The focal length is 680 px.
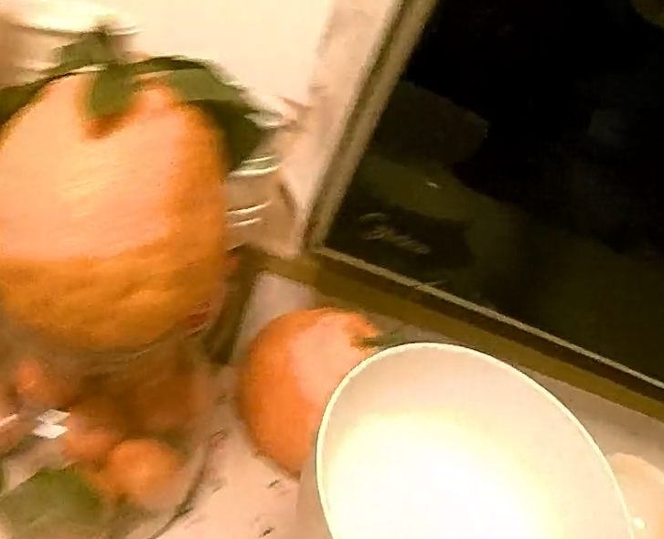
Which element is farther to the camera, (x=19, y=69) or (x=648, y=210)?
(x=648, y=210)

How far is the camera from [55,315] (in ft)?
0.693

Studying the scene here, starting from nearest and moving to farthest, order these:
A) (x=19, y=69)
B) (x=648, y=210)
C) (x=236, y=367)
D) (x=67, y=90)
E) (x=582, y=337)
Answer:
(x=67, y=90) < (x=19, y=69) < (x=648, y=210) < (x=582, y=337) < (x=236, y=367)

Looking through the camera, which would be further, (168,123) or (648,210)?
(648,210)

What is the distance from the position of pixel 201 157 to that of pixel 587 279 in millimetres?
243

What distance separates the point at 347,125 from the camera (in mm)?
348

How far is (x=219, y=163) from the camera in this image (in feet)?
0.770

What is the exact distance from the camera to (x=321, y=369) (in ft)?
1.178

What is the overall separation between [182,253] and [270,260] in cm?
22.1

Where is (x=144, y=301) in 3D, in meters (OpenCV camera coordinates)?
(-0.060, 0.009, 0.215)

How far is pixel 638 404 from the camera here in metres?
0.474

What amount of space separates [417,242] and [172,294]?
179mm

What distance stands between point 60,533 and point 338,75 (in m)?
0.290

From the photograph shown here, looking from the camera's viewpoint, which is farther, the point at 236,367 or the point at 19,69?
the point at 236,367

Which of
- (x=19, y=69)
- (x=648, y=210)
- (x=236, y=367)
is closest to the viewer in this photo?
(x=19, y=69)

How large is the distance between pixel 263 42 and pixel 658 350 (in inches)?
17.39

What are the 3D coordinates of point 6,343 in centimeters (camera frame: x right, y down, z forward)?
(-14.7, 2.7, 28.1)

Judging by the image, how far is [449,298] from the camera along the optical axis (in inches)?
15.22

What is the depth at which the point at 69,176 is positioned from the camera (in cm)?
19.8

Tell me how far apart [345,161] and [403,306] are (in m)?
0.134

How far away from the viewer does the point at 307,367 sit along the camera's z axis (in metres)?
0.361

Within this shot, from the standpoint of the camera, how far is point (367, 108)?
0.337 meters

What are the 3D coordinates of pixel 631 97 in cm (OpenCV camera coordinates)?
(14.7, -9.4, 31.4)
